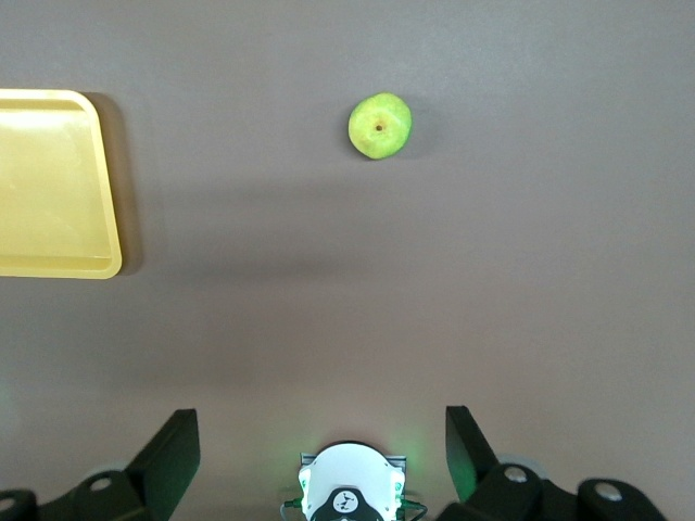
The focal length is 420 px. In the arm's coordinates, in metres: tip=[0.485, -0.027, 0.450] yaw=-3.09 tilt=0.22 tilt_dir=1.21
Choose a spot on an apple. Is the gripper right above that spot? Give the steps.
Apple: pixel (380, 124)
Spot straight below the gripper: (367, 204)
Error right in the image ≈ 0.018 m
Error up in the image ≈ 0.108 m
Image right, in the arm's axes = (cos(yaw), sin(yaw)) = (cos(-3.09), sin(-3.09)) = (-0.999, -0.052)
Image up, in the arm's axes = (-sin(yaw), cos(yaw)) = (0.052, -0.999)
Move = error right · image right + error up · image up = 0.018 · (-0.999, -0.052) + 0.108 · (0.052, -0.999) = (-0.012, -0.109) m
Goal = tip + move = (0.485, -0.027) + (-0.012, -0.109) = (0.473, -0.136) m
Distance to move = √((-0.012)² + (-0.109)²) = 0.110 m
Lined up (within 0.02 m)? 0.110 ≥ 0.02, so no
